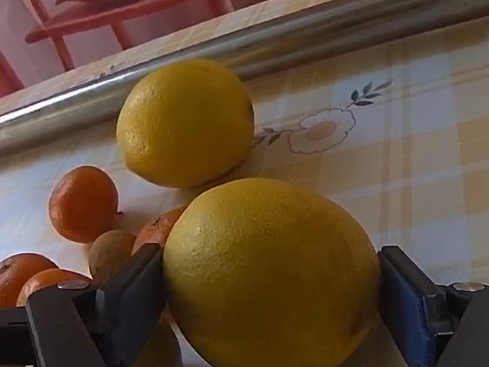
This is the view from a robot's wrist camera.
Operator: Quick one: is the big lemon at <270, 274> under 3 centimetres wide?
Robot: No
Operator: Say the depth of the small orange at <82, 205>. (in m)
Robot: The camera is 0.240 metres from the small orange at <82, 205>.
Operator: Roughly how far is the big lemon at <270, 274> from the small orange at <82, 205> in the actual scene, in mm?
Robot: Estimated: 152 millimetres.
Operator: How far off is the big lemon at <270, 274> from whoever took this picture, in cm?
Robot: It's 11.3 centimetres away.
